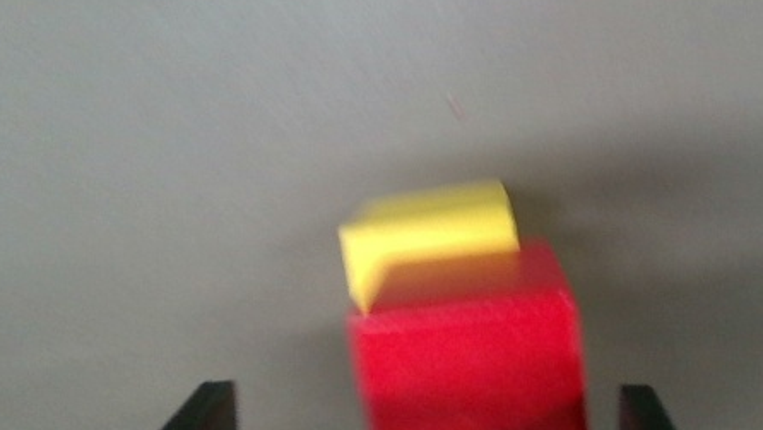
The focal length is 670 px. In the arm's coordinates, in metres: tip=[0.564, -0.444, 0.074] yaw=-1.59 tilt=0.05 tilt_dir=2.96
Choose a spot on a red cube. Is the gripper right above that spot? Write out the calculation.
Red cube: pixel (467, 376)
Going straight down, the gripper lands at: (429, 400)
Error right in the picture ≈ 0.010 m
Error up in the picture ≈ 0.007 m
Picture right, in the arm's axes = (cos(yaw), sin(yaw)) = (cos(-1.59), sin(-1.59)) = (-0.019, -1.000)
Picture up, in the arm's axes = (-sin(yaw), cos(yaw)) = (1.000, -0.019)
Move = error right × picture right + error up × picture up = 0.010 × (-0.019, -1.000) + 0.007 × (1.000, -0.019) = (0.007, -0.010) m
Goal = tip + move = (0.564, -0.444) + (0.007, -0.010) = (0.571, -0.454) m
Distance to move = √(0.007² + (-0.010)²) = 0.012 m
Lined up (within 0.02 m)? 0.012 < 0.02, so yes
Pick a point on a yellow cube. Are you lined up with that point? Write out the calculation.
Yellow cube: pixel (426, 232)
Going straight down, the gripper lands at: (429, 400)
Error right in the picture ≈ -0.004 m
Error up in the picture ≈ 0.029 m
Picture right, in the arm's axes = (cos(yaw), sin(yaw)) = (cos(-1.59), sin(-1.59)) = (-0.019, -1.000)
Picture up, in the arm's axes = (-sin(yaw), cos(yaw)) = (1.000, -0.019)
Move = error right × picture right + error up × picture up = -0.004 × (-0.019, -1.000) + 0.029 × (1.000, -0.019) = (0.029, 0.003) m
Goal = tip + move = (0.564, -0.444) + (0.029, 0.003) = (0.593, -0.441) m
Distance to move = √(0.029² + 0.003²) = 0.029 m
Lined up (within 0.02 m)? 0.029 ≥ 0.02, so no
